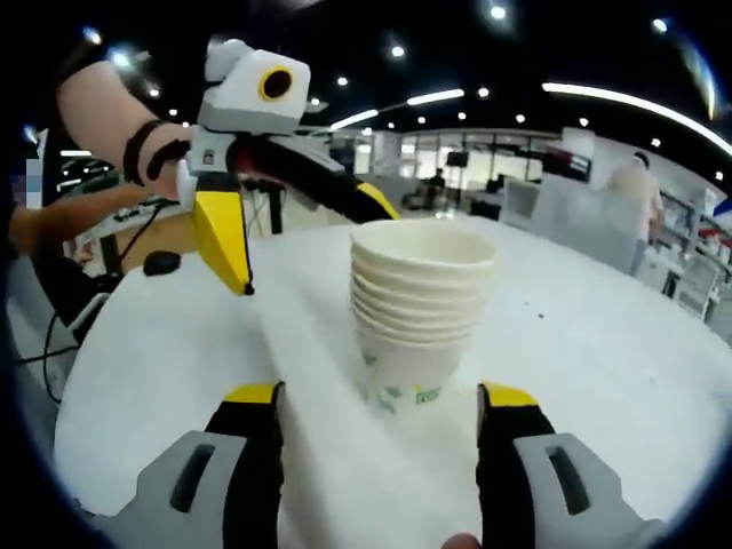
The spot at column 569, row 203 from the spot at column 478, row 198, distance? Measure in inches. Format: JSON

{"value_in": 155.9}

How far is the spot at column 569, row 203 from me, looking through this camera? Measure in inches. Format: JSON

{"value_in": 26.1}

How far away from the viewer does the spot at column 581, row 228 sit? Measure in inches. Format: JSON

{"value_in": 24.8}

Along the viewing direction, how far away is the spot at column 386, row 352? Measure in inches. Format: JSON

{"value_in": 4.3}

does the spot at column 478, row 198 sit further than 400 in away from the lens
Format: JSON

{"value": false}

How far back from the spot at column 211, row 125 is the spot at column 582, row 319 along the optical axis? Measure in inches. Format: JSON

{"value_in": 5.8}

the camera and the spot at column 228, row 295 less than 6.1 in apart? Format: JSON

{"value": false}

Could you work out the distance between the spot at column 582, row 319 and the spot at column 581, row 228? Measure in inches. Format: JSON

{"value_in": 24.5}

